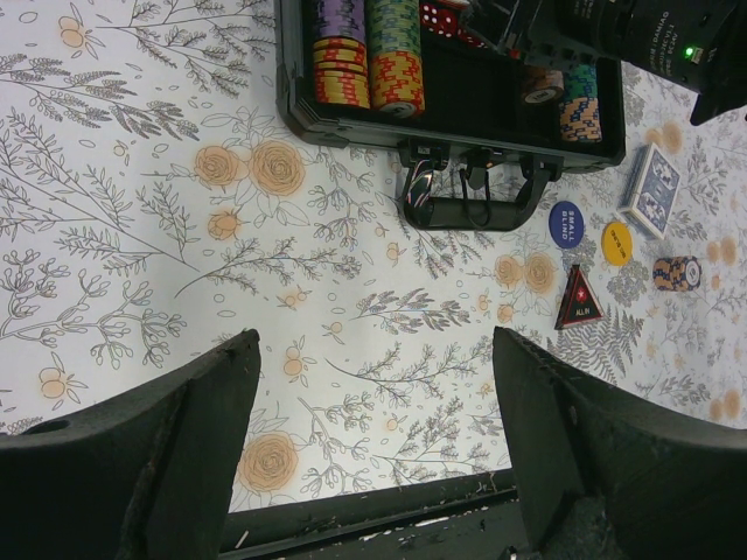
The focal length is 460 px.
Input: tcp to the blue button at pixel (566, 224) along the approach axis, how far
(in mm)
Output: 255 millimeters more.
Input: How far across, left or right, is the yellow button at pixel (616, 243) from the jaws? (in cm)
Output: 25.9 centimeters to the right, more or less.
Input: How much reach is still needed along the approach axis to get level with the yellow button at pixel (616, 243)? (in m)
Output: Approximately 0.268 meters.
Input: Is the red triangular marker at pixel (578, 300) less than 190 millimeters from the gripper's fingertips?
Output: No.
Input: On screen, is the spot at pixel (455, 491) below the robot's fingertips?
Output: Yes.
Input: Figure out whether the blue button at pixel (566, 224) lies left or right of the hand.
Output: From what I can see, right.
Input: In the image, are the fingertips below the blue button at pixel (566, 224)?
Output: Yes.
